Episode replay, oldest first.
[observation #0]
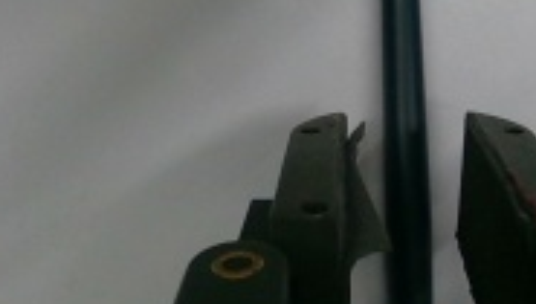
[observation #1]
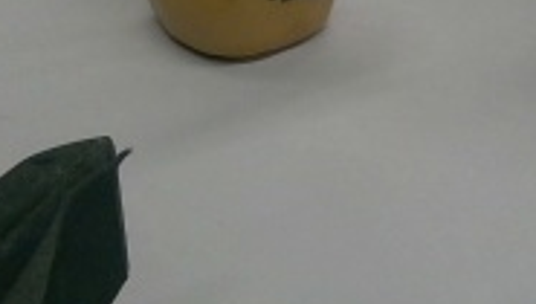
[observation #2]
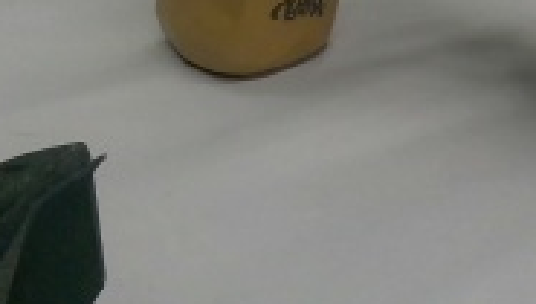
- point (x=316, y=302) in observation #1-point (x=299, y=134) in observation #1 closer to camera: point (x=316, y=302) in observation #1
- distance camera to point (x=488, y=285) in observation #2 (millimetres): 196
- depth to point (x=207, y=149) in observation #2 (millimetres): 244
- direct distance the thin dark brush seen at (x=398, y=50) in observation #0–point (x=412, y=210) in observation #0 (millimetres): 29
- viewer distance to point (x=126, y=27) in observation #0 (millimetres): 114
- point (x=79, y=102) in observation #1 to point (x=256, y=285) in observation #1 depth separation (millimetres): 58
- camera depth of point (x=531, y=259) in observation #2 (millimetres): 206
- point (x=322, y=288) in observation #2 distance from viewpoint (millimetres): 193
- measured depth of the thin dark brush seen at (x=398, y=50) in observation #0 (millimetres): 109
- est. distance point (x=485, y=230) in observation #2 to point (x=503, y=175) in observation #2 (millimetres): 36
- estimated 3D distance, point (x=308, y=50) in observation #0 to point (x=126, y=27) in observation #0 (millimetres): 32
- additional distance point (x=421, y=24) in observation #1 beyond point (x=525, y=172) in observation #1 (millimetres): 83
